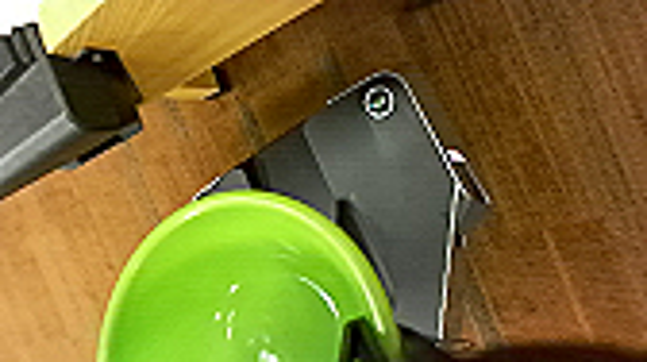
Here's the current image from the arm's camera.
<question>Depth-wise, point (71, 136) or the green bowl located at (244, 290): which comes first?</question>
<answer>green bowl located at (244, 290)</answer>
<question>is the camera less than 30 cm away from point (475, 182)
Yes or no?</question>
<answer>no</answer>
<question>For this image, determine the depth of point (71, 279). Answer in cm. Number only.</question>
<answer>180.4</answer>
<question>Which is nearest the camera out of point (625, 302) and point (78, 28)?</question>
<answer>point (78, 28)</answer>
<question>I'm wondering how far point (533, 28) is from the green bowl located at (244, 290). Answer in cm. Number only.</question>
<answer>83.0</answer>
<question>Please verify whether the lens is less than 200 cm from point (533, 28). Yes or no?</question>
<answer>yes</answer>
